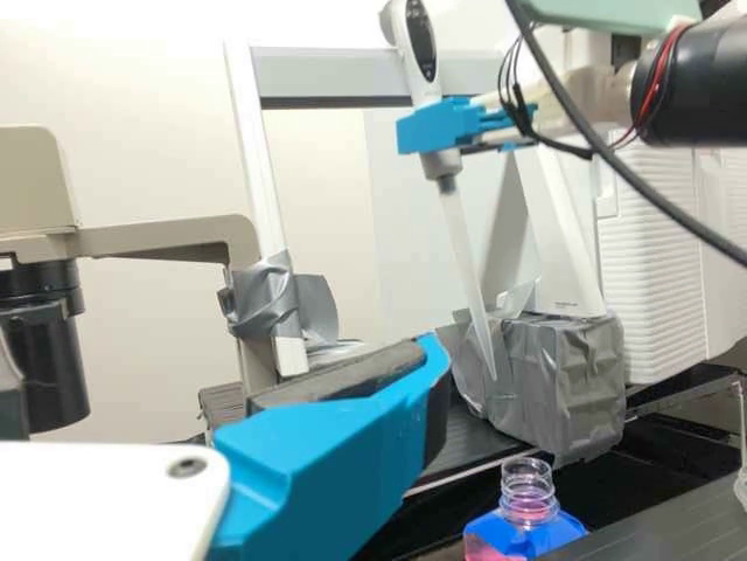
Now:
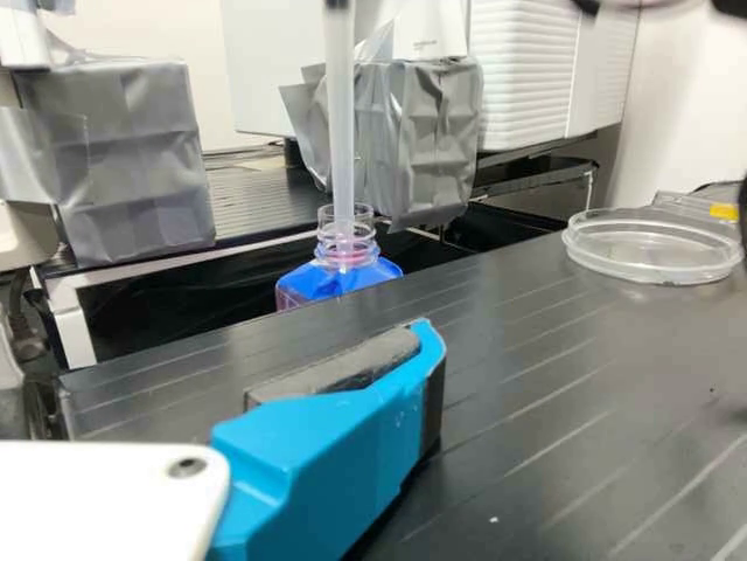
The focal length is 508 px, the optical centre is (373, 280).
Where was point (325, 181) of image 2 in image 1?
[479, 408]
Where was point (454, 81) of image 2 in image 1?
[597, 333]
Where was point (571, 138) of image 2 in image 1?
[713, 358]
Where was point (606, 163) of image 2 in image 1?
out of view
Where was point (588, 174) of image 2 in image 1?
[737, 384]
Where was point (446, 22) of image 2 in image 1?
[584, 291]
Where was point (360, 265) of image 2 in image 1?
[543, 521]
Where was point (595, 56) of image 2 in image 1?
[722, 283]
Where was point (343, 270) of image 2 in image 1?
[529, 526]
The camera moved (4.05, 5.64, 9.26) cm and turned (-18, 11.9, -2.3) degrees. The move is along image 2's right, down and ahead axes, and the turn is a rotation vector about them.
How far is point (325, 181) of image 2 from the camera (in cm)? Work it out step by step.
Match in image 1: (479, 408)
Lens distortion: small
Without the rotation = (479, 408) rotated by (18, -11.9, 2.3) degrees = (368, 246)
Disparity in y = 246 - 181 = 65 px
Pixels from centre = 246 - 280 = -34 px
Depth = (focal length · move down - pixels from centre · move ahead) / disparity = (508 · 5.64 - (-34) · 9.26) / 65 = (2865.12 - (-314.84)) / 65 = 3179.96 / 65 = 48.9 cm
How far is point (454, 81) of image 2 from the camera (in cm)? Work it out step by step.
Match in image 1: (597, 333)
Lens distortion: small
Without the rotation = (597, 333) rotated by (18, -11.9, 2.3) degrees = (483, 179)
Disparity in y = 179 - 81 = 98 px
Pixels from centre = 179 - 280 = -101 px
Depth = (focal length · move down - pixels from centre · move ahead) / disparity = (508 · 5.64 - (-101) · 9.26) / 98 = (2865.12 - (-935.26)) / 98 = 3800.38 / 98 = 38.8 cm
